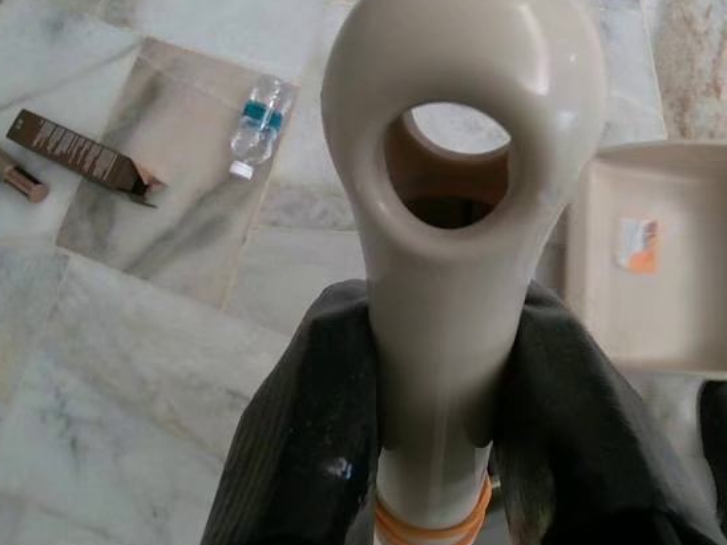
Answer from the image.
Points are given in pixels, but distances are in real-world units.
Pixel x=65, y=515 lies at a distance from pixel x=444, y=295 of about 32.1 in.
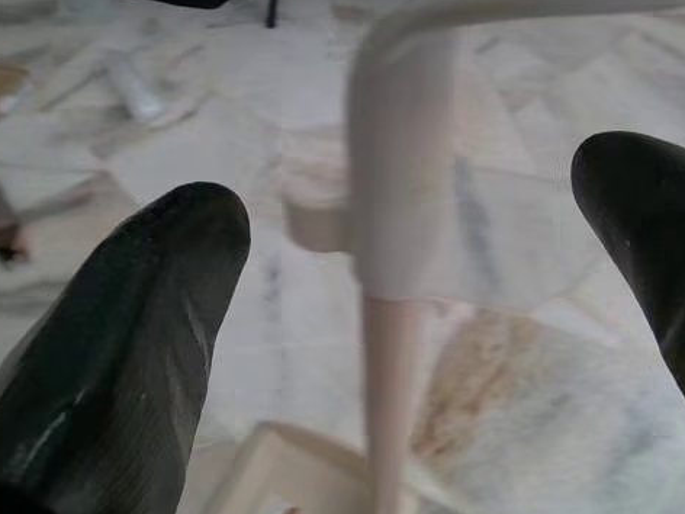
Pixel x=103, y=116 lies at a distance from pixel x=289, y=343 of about 24.1 in.
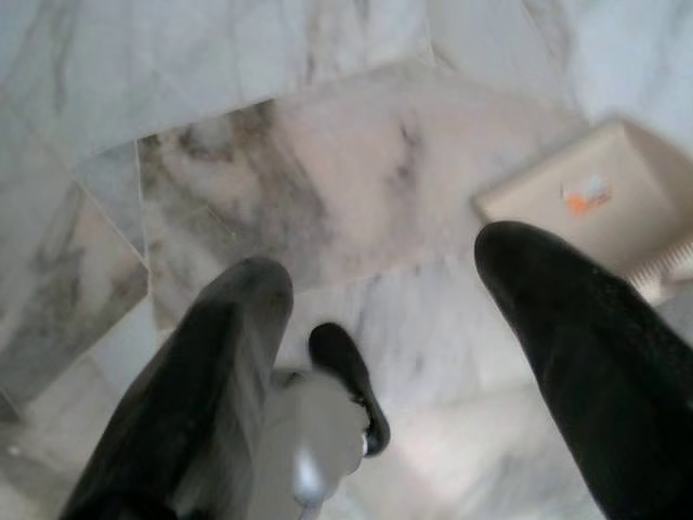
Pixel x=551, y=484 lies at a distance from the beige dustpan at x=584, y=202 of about 15.6 in.
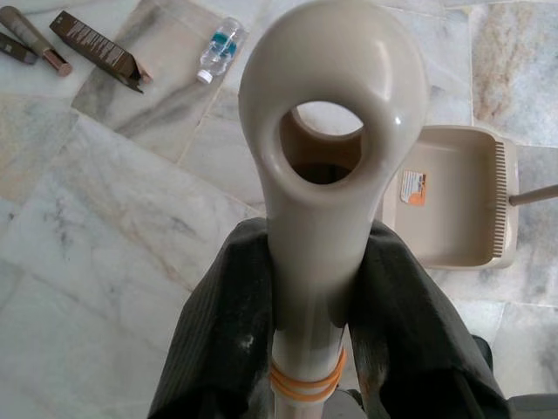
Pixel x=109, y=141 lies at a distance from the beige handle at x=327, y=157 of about 29.0 in.
